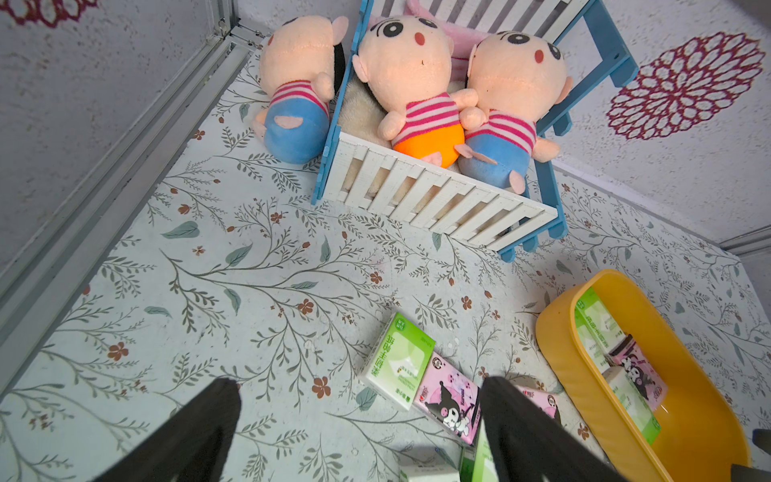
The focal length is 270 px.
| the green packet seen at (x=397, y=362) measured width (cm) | 5.4 |
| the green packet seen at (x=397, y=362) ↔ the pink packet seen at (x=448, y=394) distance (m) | 0.065 |
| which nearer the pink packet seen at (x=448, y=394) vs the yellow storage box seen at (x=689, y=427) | pink packet |
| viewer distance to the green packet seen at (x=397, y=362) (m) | 0.264 |
